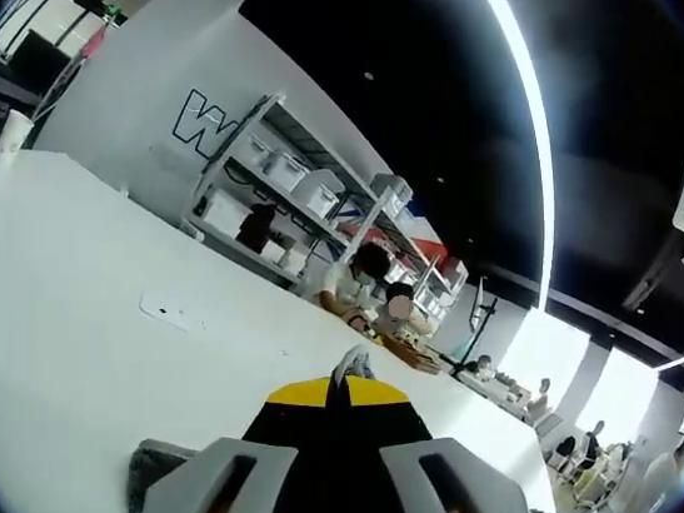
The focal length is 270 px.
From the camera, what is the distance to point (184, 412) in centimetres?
15.9

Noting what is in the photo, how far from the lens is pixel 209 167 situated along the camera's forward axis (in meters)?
2.179

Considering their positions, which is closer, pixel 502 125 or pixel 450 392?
pixel 450 392

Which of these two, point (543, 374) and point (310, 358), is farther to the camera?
point (543, 374)

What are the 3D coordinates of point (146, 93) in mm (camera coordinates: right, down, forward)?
(-1678, -1436, 1492)

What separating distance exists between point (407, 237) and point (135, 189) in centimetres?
304.7

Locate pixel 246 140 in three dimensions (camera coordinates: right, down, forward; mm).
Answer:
(-763, -941, 1903)

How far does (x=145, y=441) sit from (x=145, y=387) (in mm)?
80

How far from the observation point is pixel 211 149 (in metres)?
2.153

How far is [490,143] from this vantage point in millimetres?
2232

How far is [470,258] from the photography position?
479.9 centimetres

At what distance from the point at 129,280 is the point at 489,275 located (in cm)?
588.8

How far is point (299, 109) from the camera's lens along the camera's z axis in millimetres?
2508

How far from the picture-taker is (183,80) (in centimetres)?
168.5

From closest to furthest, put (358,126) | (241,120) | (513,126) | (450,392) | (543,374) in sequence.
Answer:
(450,392) → (513,126) → (241,120) → (358,126) → (543,374)

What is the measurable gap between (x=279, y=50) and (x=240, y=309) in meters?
2.829

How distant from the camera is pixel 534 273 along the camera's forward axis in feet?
12.419
